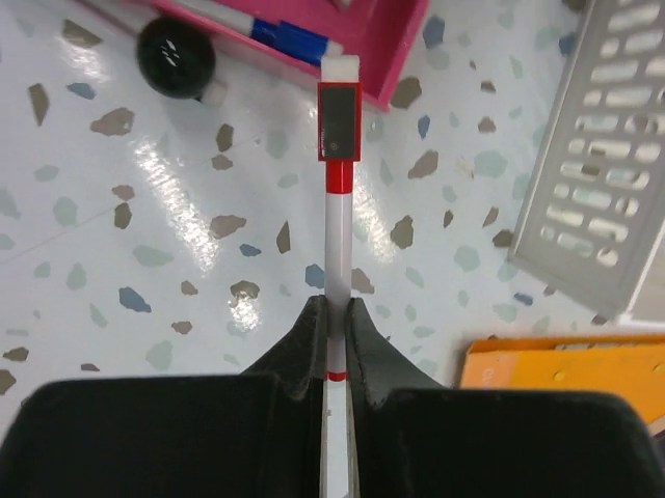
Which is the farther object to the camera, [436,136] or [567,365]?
[567,365]

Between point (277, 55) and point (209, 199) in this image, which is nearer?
point (277, 55)

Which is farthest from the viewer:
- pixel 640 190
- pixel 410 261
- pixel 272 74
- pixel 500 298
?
pixel 500 298

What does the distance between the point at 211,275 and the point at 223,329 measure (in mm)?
34

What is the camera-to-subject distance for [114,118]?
7.66 inches

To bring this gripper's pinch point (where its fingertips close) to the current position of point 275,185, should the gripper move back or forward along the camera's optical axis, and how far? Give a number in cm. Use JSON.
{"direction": "forward", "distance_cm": 7.0}

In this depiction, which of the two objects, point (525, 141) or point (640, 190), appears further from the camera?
point (525, 141)

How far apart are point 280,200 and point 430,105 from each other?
0.097 meters

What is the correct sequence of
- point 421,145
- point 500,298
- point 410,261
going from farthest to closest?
1. point 500,298
2. point 410,261
3. point 421,145

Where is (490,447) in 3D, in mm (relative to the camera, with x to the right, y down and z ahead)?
(11, 14, 30)

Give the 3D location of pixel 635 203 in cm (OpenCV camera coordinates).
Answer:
(13.0, -2.3, 17.8)

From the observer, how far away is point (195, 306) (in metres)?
0.232

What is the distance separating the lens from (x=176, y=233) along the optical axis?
0.712ft

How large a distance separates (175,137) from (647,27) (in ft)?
0.746

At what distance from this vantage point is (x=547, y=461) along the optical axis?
0.029 metres

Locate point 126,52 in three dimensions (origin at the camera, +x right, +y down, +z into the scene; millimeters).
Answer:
(-99, -94, 187)

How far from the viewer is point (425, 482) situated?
2.9 centimetres

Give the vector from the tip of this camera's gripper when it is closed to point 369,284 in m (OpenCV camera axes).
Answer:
(0.019, 0.000, 0.098)

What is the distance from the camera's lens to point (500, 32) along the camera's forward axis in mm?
216

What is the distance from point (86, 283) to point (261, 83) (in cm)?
14.0

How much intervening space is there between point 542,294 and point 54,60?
30.4 cm

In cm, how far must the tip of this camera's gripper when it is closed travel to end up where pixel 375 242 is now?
9.7

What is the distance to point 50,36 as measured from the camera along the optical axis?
18.0 cm

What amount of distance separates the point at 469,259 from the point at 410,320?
0.053 metres

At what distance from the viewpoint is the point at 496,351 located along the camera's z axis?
0.265 m

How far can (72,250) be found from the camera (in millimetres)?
210

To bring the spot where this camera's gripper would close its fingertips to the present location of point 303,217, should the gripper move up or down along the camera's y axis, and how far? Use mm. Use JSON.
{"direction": "up", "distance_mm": 39}
